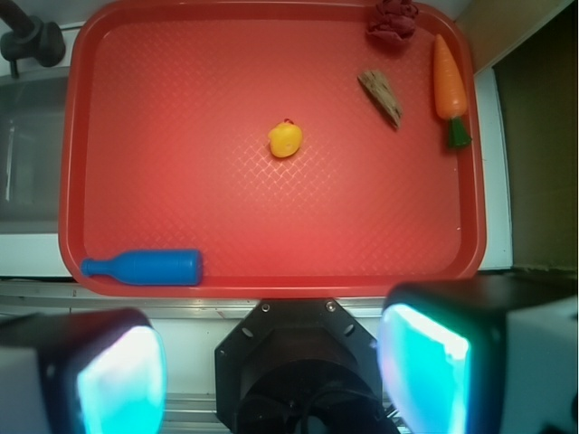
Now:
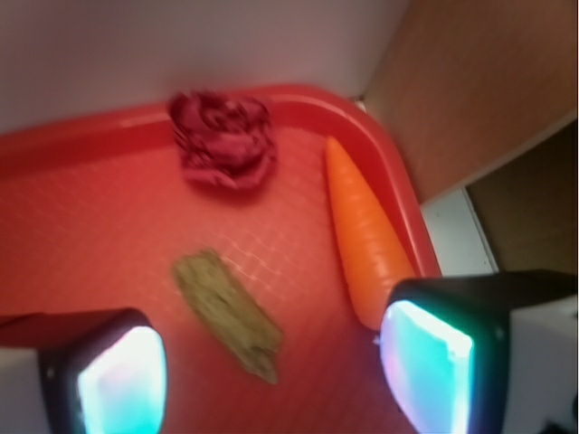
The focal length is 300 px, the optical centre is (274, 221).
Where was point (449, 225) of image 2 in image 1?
[483, 93]
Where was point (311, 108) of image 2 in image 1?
[433, 18]
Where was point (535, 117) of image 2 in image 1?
[520, 34]
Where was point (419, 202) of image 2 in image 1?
[473, 73]
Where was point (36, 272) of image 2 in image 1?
[295, 64]
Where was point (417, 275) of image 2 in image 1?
[465, 99]
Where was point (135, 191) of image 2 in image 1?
[343, 39]
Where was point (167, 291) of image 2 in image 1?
[354, 85]
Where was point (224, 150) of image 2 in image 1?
[401, 24]
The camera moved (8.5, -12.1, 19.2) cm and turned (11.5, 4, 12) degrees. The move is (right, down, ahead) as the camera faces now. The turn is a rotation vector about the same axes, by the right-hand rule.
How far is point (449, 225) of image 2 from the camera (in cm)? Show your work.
In image 1: (483, 93)
Lens distortion: too large to triangulate
Depth ≈ 16.1 cm
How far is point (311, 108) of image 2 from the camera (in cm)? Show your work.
In image 1: (433, 18)
Lens distortion: too large to triangulate
Depth ≈ 15.3 cm
